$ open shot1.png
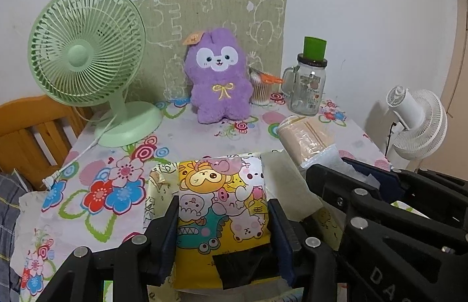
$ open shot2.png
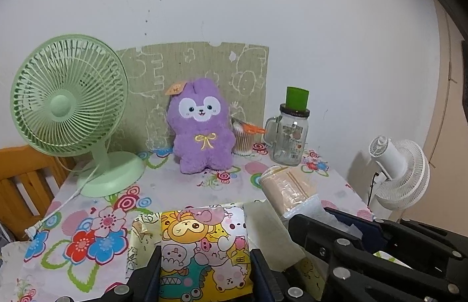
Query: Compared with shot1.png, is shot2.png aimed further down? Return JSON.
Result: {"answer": "no"}
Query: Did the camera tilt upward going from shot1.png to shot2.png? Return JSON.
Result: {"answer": "yes"}
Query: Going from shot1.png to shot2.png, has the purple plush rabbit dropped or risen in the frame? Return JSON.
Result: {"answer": "dropped"}
